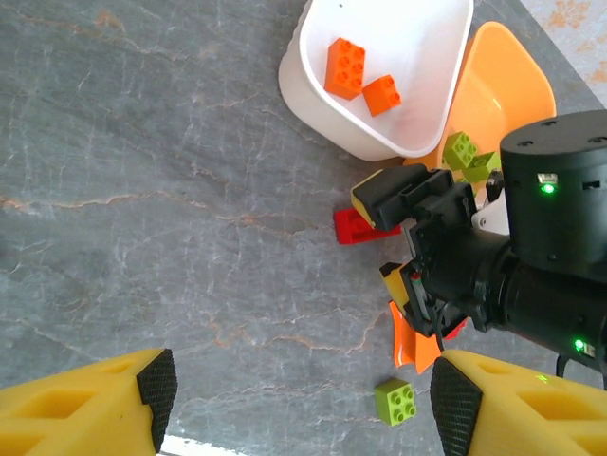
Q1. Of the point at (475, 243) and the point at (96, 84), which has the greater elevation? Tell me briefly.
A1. It's the point at (475, 243).

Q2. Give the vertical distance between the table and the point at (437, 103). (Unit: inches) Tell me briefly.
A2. It's 2.1 inches up.

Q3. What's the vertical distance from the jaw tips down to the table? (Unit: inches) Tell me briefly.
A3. The tips are 8.3 inches up.

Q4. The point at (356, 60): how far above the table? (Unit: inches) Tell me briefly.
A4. It's 0.9 inches up.

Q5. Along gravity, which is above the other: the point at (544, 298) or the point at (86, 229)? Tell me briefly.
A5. The point at (544, 298) is higher.

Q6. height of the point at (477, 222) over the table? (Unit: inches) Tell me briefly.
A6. Its height is 4.9 inches.

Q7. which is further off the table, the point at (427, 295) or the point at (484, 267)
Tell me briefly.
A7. It's the point at (484, 267).

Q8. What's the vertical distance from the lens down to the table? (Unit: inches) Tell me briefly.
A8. The camera is at 11.6 inches.

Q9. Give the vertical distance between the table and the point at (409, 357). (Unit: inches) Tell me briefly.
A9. It's 0.6 inches up.

